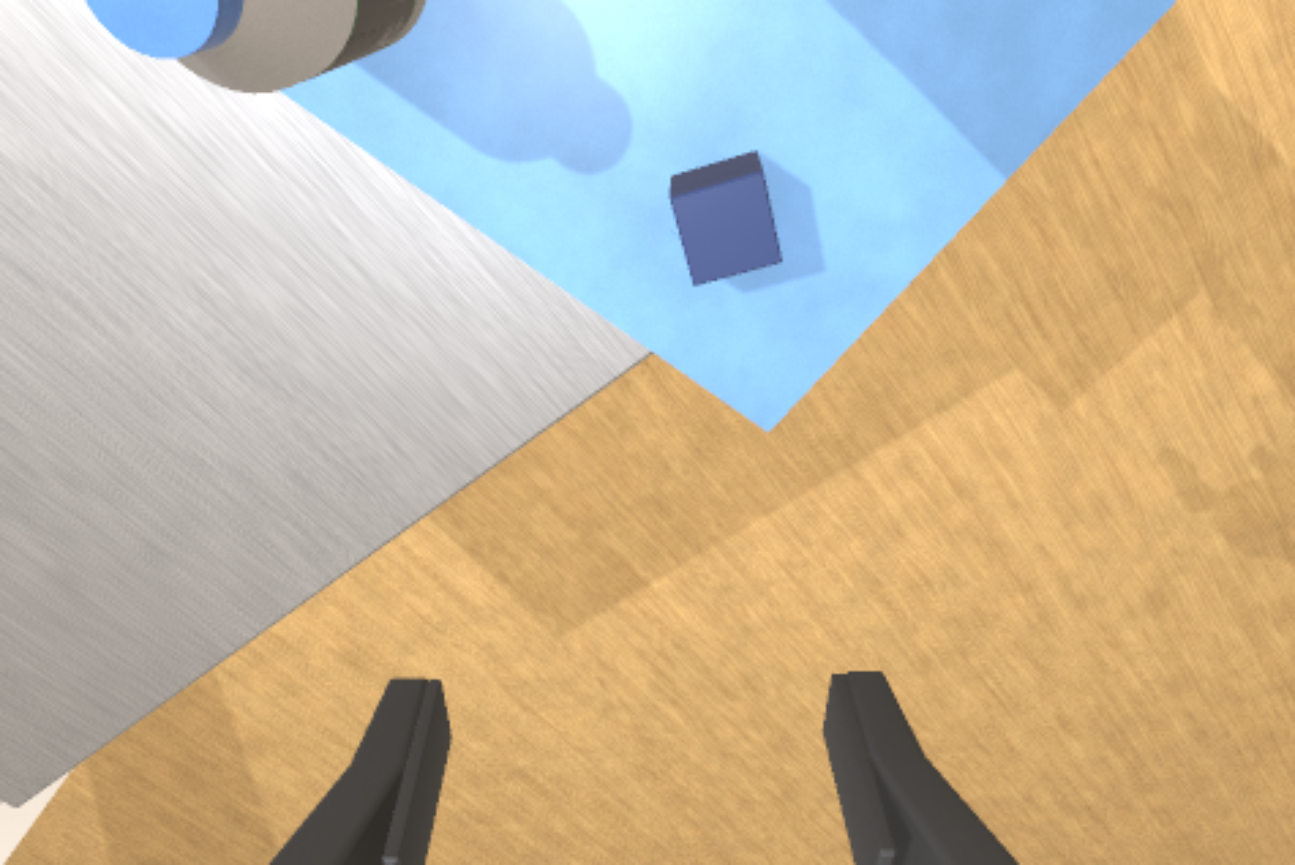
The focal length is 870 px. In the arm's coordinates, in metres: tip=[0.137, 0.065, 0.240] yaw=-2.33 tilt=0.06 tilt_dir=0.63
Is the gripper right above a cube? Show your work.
Cube: pixel (726, 219)
Spot straight below the gripper: (663, 236)
Gap right in the image ≈ 0.022 m
Gap up in the image ≈ 0.016 m
Image right, in the arm's axes = (cos(yaw), sin(yaw)) = (cos(-2.33), sin(-2.33)) = (-0.688, -0.725)
Image up, in the arm's axes = (-sin(yaw), cos(yaw)) = (0.725, -0.688)
Move = gap right × image right + gap up × image up = 0.022 × (-0.688, -0.725) + 0.016 × (0.725, -0.688) = (-0.004, -0.027) m
New position = tip + move = (0.137, 0.065) + (-0.004, -0.027) = (0.133, 0.038) m
Length of the move = √((-0.004)² + (-0.027)²) = 0.027 m
Lined up (within 0.02 m)? 0.027 ≥ 0.02, so no
